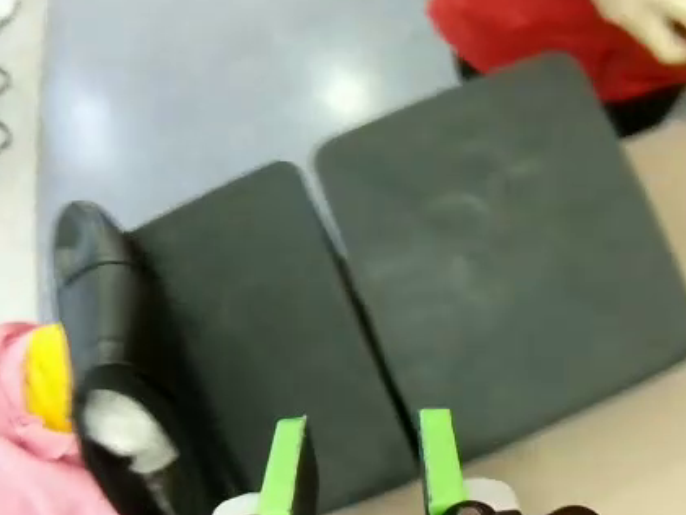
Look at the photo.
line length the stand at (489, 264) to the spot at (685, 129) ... 10.7 in
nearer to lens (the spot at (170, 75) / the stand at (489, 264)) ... the stand at (489, 264)
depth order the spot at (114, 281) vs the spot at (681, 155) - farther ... the spot at (681, 155)
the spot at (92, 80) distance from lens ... 87.9 in
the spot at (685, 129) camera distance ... 19.1 in
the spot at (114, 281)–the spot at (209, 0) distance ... 84.5 in
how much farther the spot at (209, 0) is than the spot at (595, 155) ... 71.9 in
